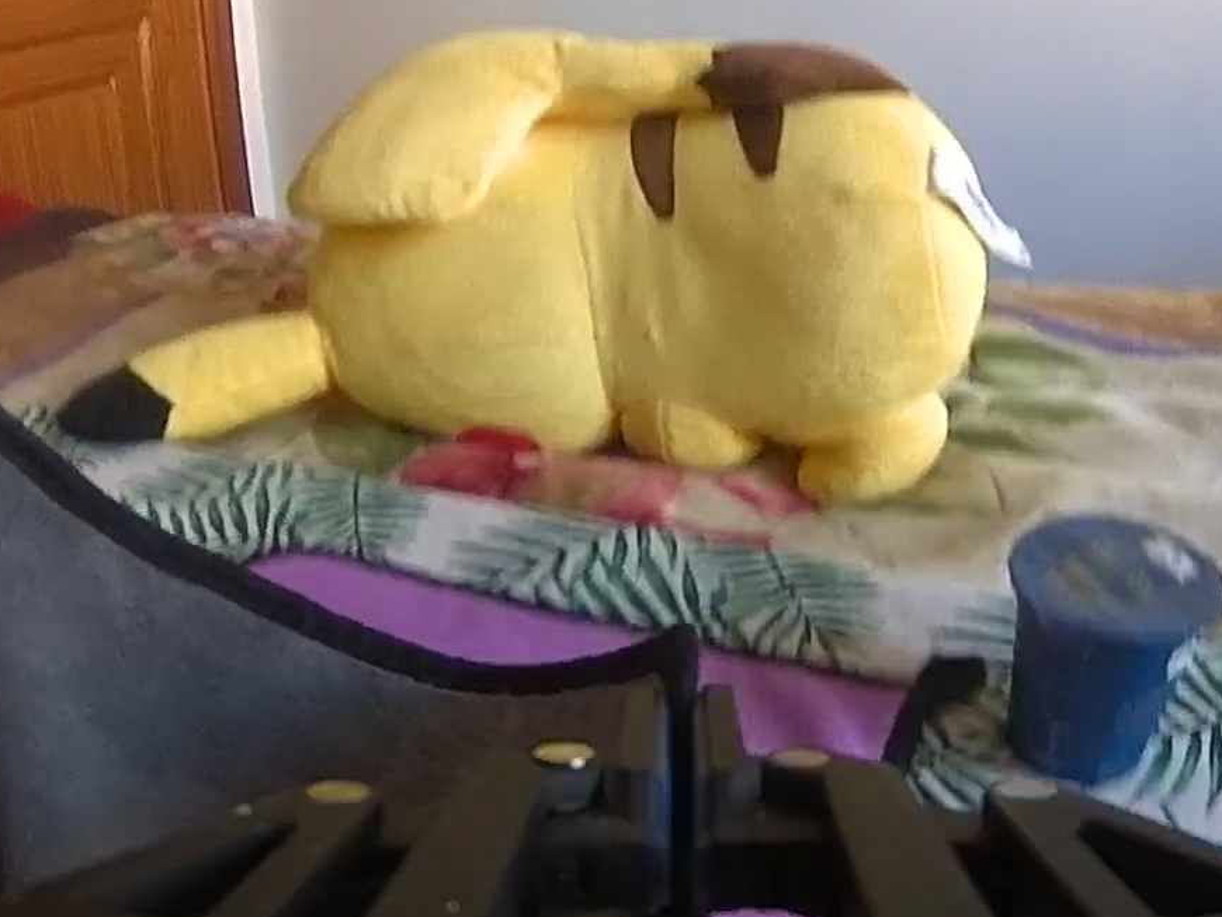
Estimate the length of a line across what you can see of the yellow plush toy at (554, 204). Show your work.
Actual span ≈ 21.3 cm
Edge pixels: (534, 439), (569, 36)
Span in pixels = √((569 − 534)² + (439 − 36)²) = 405 px
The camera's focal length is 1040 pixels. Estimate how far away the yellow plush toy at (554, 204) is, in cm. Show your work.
Depth = focal length × actual span ÷ span in pixels = 1040 × 21.3 ÷ 405 = 54.7 cm
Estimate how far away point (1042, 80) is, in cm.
129.3
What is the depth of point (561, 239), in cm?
51.4
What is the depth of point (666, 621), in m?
0.380
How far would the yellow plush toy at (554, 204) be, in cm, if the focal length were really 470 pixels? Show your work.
Depth = focal length × actual span ÷ span in pixels = 470 × 21.3 ÷ 405 = 24.7 cm
